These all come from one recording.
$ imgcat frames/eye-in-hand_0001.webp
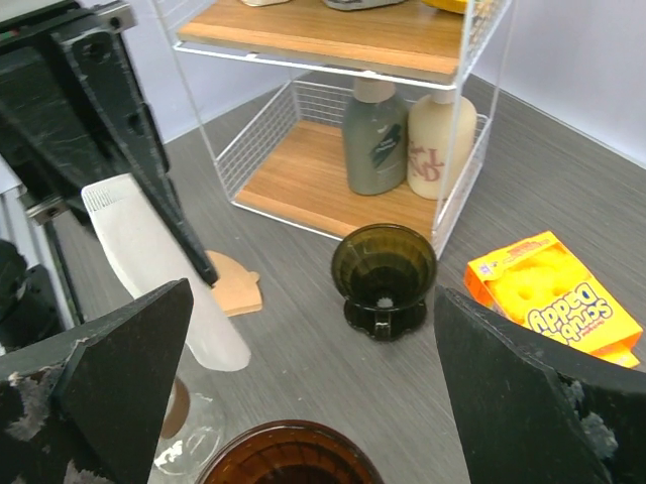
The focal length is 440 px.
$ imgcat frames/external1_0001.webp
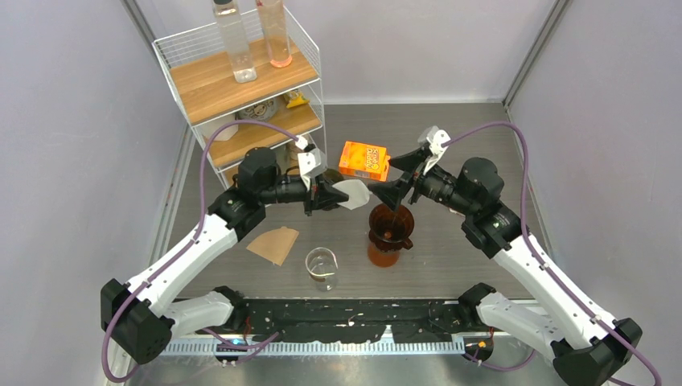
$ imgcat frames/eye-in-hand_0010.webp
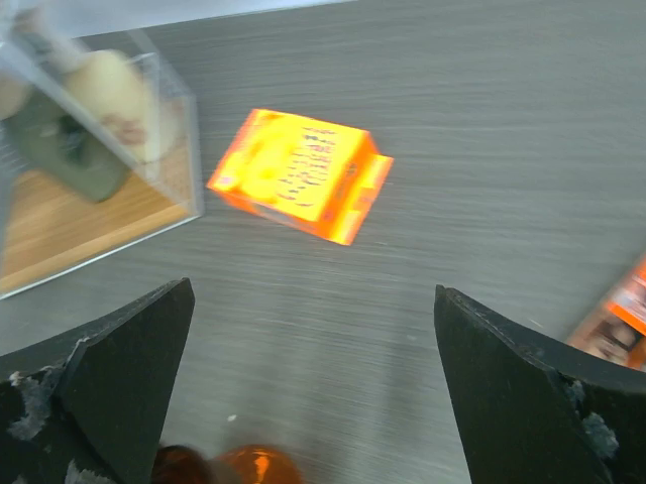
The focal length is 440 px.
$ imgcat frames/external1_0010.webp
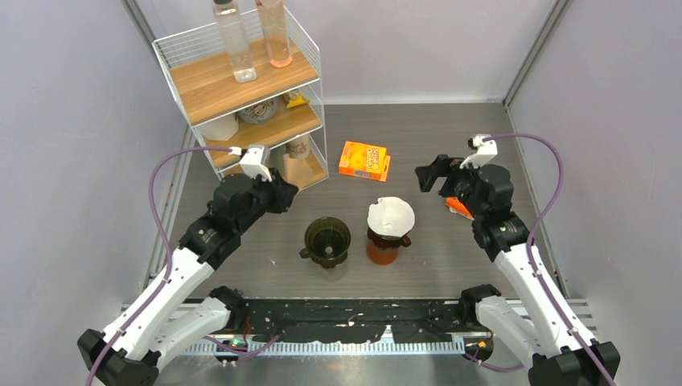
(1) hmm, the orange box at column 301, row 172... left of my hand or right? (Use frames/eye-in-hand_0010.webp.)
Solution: left
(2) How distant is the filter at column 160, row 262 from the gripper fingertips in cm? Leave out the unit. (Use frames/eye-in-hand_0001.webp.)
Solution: 7.9
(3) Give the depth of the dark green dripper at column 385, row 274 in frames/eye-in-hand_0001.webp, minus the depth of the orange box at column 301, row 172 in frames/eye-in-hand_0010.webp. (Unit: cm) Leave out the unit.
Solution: 7.9
